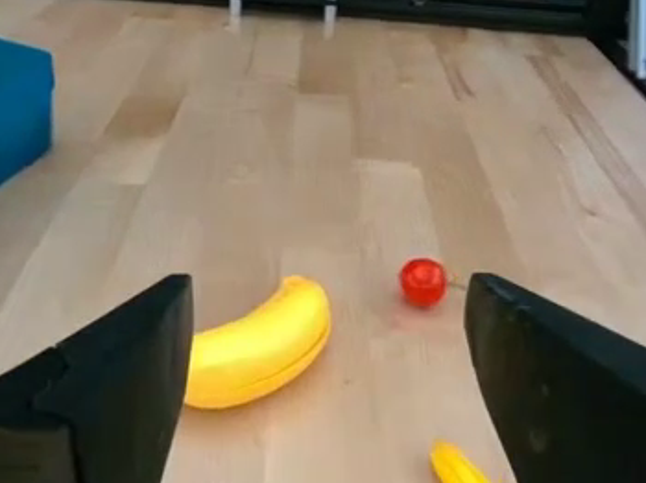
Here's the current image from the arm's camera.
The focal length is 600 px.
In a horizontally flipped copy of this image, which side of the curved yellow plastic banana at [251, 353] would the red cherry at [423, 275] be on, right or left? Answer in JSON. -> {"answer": "left"}
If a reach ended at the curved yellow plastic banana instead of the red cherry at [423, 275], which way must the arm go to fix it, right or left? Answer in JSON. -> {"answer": "right"}
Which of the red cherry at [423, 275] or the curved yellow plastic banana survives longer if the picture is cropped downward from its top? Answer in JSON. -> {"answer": "the curved yellow plastic banana"}
